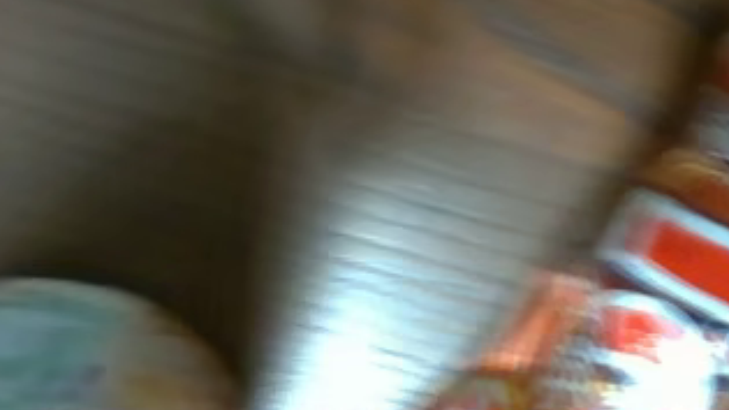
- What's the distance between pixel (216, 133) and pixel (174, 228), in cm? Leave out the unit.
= 2.0
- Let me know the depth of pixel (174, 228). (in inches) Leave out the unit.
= 5.5
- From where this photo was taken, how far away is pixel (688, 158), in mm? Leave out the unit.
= 103
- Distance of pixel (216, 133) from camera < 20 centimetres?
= Yes
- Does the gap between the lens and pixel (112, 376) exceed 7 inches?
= No
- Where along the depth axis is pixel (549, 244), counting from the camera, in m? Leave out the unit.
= 0.129
